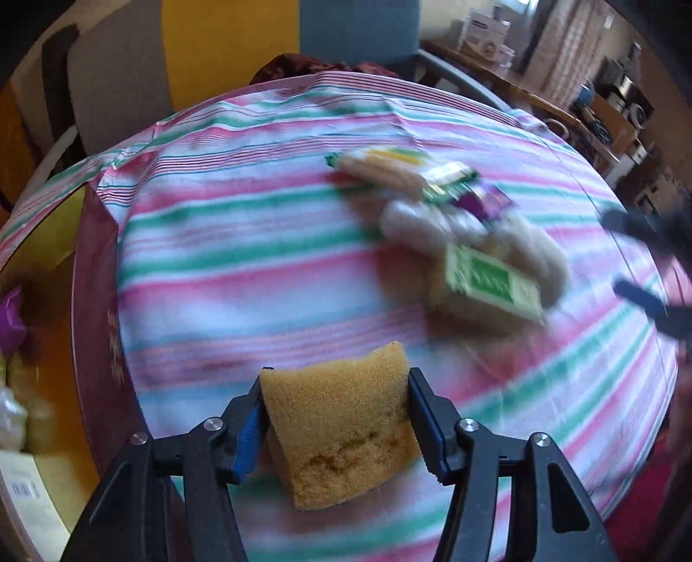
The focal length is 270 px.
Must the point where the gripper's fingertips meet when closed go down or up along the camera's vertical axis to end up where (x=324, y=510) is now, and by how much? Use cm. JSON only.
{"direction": "down", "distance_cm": 7.0}

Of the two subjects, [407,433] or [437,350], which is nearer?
[407,433]

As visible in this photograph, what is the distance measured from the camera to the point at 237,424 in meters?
0.07

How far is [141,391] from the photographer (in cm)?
11.3

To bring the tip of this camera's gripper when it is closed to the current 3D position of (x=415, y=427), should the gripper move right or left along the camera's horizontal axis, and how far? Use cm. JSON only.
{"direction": "right", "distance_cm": 2.8}

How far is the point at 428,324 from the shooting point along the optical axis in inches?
6.05

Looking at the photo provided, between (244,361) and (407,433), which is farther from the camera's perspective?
(244,361)

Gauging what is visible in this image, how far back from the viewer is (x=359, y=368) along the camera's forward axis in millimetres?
99

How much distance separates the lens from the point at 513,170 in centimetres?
24.5

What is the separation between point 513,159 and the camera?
0.849ft

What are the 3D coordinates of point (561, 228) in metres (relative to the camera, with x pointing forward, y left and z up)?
(0.215, -0.249, 0.082)

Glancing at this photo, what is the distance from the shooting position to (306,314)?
14.8 cm

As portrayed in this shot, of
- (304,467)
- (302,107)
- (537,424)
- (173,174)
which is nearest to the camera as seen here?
(304,467)

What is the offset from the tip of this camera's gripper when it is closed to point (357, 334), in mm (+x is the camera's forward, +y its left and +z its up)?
(16, -9, 16)

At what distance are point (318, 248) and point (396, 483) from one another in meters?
0.15

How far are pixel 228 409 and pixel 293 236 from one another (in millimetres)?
121

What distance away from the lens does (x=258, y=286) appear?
0.500 ft

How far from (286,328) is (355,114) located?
9.86 inches

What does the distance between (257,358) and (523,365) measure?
0.558 feet

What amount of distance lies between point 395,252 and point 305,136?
153mm

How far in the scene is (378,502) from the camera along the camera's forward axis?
0.11 m

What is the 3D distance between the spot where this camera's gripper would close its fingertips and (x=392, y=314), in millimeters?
47

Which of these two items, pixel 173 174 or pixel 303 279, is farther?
pixel 173 174

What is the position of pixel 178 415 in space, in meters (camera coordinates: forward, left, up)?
(0.113, 0.086, -0.060)

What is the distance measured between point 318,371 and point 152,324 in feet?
0.36

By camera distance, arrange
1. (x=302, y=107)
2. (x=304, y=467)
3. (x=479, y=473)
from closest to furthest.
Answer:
1. (x=479, y=473)
2. (x=304, y=467)
3. (x=302, y=107)

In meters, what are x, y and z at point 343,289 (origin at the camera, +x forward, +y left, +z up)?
(0.158, -0.002, 0.007)
